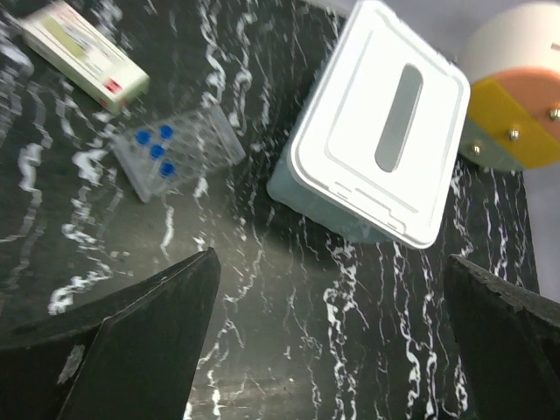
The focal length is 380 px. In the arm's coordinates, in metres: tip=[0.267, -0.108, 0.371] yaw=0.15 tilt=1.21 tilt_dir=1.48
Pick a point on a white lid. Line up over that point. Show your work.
White lid: at (386, 66)
Where the gripper would land: (172, 296)
Error right in the picture ~ 0.201 m
Error up in the picture ~ 0.286 m
Picture right, in the arm's axes = (cos(yaw), sin(yaw)) = (cos(0.15), sin(0.15)) = (0.989, 0.149)
Picture up, in the arm's axes = (-sin(yaw), cos(yaw)) = (-0.149, 0.989)
Move = error right * picture right + error up * picture up = 0.201 * (0.989, 0.149) + 0.286 * (-0.149, 0.989) = (0.156, 0.313) m
Target = tip + move = (0.267, -0.108) + (0.156, 0.313) = (0.423, 0.205) m
Distance to move = sqrt(0.156**2 + 0.313**2) = 0.350 m
Lined up to begin with (within 0.02 m)? 0.350 >= 0.02, so no
